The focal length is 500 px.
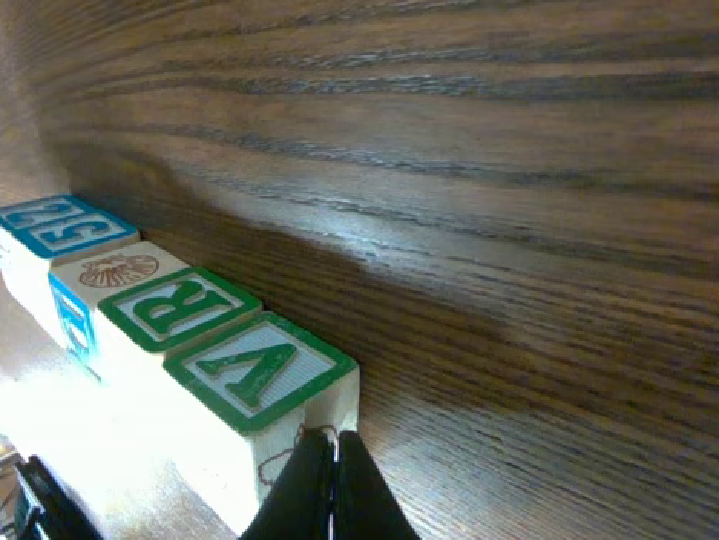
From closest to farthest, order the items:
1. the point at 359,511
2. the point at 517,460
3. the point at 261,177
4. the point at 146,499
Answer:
the point at 359,511
the point at 517,460
the point at 261,177
the point at 146,499

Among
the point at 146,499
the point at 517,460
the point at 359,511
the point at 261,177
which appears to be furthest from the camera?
the point at 146,499

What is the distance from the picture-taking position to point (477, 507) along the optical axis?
0.095 m

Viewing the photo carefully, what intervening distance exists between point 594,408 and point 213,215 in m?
0.094

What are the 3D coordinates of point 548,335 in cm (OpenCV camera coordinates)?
(2.7, 1.0, 7.4)

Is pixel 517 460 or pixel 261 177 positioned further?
pixel 261 177

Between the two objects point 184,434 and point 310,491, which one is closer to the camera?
point 310,491

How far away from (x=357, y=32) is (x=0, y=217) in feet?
0.475

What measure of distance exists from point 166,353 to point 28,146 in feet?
0.556

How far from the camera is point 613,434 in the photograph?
7.2 centimetres

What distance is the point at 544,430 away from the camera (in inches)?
3.13

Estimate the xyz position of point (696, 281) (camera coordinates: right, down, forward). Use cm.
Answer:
(3.9, 0.1, 6.0)

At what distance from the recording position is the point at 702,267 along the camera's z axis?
2.32 inches

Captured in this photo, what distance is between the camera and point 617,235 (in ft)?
0.210

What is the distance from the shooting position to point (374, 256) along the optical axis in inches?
3.64

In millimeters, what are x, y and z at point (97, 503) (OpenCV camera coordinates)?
(-193, 172, 352)

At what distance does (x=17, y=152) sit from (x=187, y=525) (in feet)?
0.630

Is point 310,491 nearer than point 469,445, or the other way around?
point 310,491

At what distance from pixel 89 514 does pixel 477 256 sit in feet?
1.451

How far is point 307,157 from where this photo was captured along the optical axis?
0.316ft

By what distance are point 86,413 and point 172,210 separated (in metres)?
0.215

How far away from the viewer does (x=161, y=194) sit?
0.140m

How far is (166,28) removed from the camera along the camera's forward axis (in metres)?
0.115
